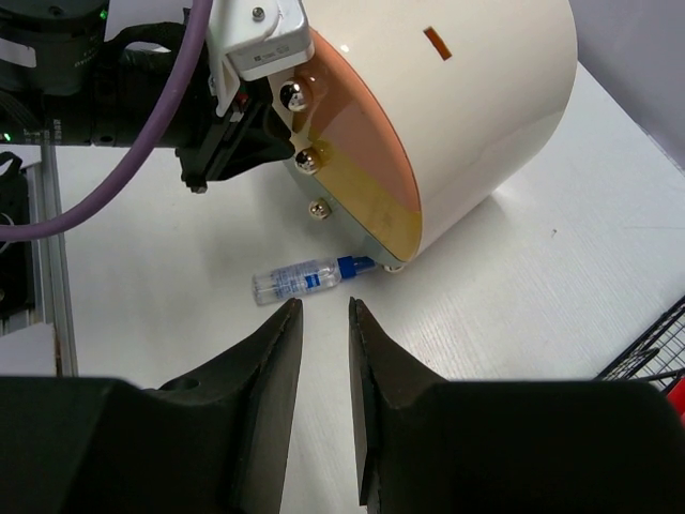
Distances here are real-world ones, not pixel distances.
Query: Give me the direct distance from pixel (62, 172) to pixel (310, 299).
Result: 388 mm
Query: Give me the direct distance from pixel (508, 102) to pixel (461, 276).
Result: 209 mm
Query: Give me the direct distance from pixel (550, 228) to pixel (410, 161).
Result: 286 mm
Query: In terms of distance from the camera, does pixel (62, 172) exceed pixel (410, 161)?
Result: Yes.
Query: Pixel (508, 102) is how far from the camera?
Result: Roughly 274 mm from the viewpoint.
Query: Report the depth value at pixel (206, 236).
Result: About 491 mm from the camera.
